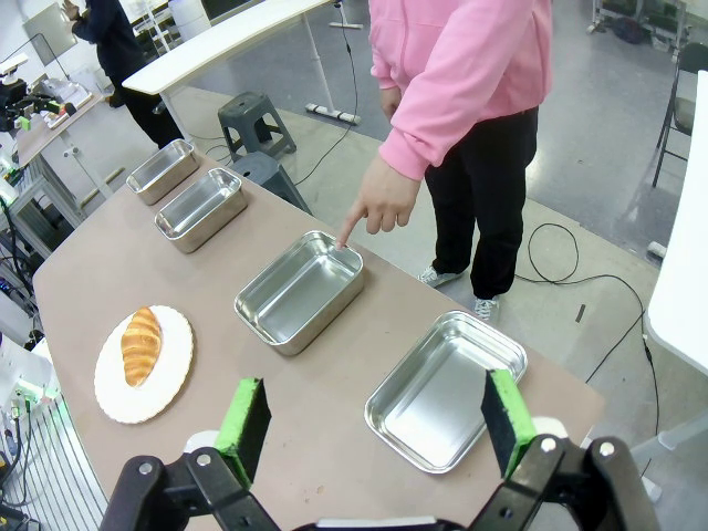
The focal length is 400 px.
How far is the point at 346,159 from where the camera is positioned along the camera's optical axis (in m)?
2.321

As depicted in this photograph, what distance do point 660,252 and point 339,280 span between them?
159.4 cm

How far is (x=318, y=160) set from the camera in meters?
2.389

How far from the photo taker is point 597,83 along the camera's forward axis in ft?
7.482

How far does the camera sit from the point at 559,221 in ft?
5.476

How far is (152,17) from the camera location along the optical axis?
360.0 centimetres

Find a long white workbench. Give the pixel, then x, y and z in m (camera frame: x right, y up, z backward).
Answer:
(222, 39), at (-0.652, 1.169, -1.658)

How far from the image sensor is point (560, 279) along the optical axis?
150.5 centimetres

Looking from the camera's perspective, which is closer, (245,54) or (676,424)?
(676,424)

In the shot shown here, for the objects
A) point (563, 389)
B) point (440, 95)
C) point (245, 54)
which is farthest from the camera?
point (245, 54)

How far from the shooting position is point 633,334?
1.282 meters

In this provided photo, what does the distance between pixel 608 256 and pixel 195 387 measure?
167.7cm

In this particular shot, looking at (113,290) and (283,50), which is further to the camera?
(283,50)

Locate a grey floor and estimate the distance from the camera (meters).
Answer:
(621, 209), 1.627 meters

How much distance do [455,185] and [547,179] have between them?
3.196 ft

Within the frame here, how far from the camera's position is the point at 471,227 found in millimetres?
1401

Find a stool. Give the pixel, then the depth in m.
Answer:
[246,120], 2.163 m

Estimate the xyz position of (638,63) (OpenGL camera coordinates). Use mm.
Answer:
(2409, 1789, -2398)

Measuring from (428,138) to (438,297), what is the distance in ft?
0.741

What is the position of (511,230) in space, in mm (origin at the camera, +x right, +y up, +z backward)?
(482, 135, -1149)
